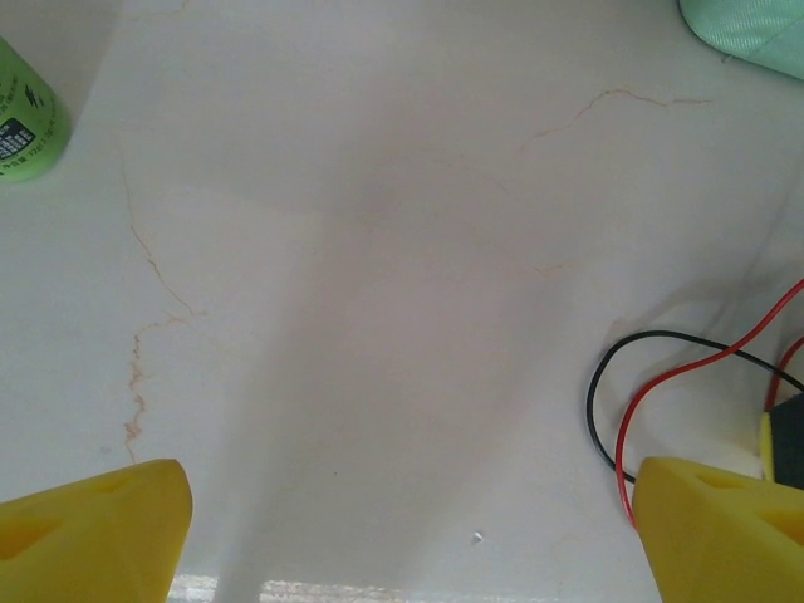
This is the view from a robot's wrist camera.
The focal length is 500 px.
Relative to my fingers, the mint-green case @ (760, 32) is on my right.
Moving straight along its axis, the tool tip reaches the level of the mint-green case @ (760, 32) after 23.9 cm.
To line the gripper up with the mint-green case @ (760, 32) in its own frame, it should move 19.3 cm right and 8.9 cm up.
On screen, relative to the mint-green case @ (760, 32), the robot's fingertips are lower.
